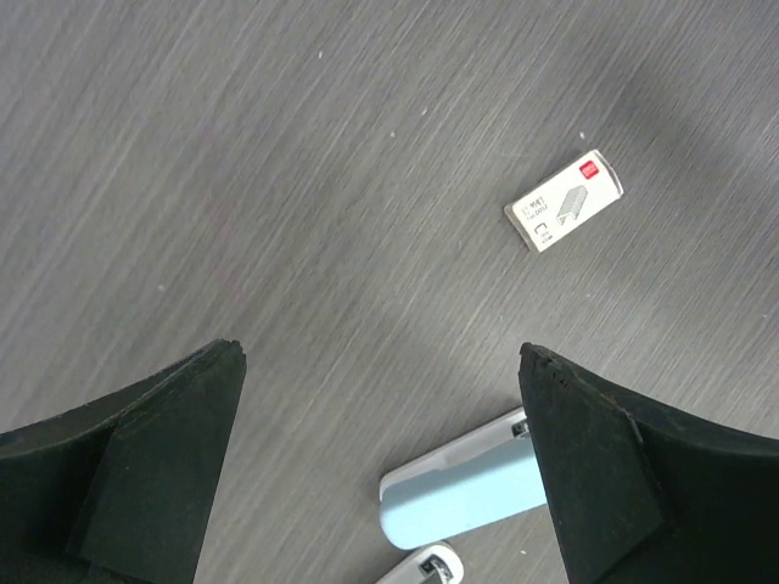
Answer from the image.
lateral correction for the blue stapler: 4.2 centimeters right
